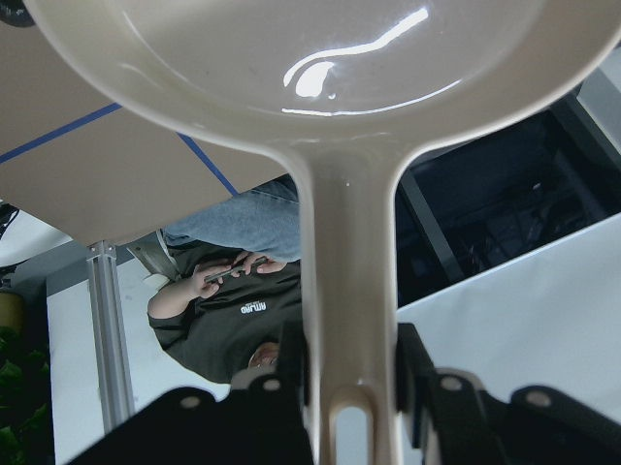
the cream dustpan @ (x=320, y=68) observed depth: 0.19 m
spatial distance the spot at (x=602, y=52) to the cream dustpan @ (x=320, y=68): 0.10 m
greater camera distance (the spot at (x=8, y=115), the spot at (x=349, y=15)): the spot at (x=8, y=115)
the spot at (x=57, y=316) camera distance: 2.11 m
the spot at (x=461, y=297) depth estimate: 1.71 m
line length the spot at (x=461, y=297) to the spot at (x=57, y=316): 1.80 m
